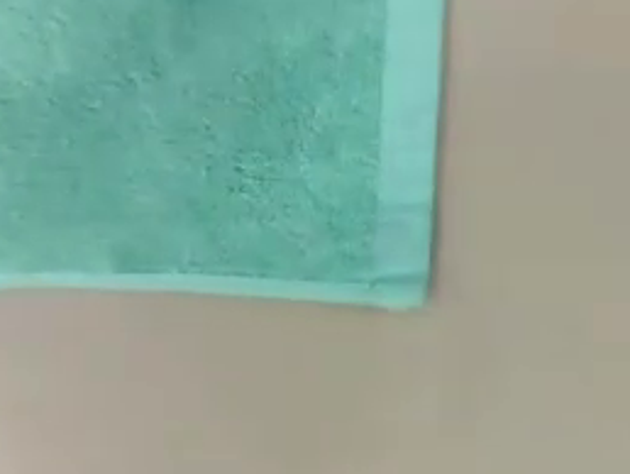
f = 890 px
### Work out how far the point at (579,150) is from the camera's viewpoint. No need to be exact. Say it as you would aloud.
Twenty-nine centimetres.

### Say the depth of the point at (438,428). No need to be exact. Say it as you would aloud.
Thirty-three centimetres.

### How far away does the point at (125,37) sit from the point where this was shot? No need to be exact. Say it as you would aloud.
Thirty-two centimetres.

### Estimate the real-world distance between the point at (108,147) and the point at (467,103). No need to be exact. Say it as you would aloud.
Thirteen centimetres.

### What's the distance to the point at (467,103) from the camera position? No need to be exact. Say it as you would aloud.
Thirty centimetres.

### How far does the camera sit from the point at (216,59)? No need to be exact. Say it as you would aloud.
Thirty-one centimetres.

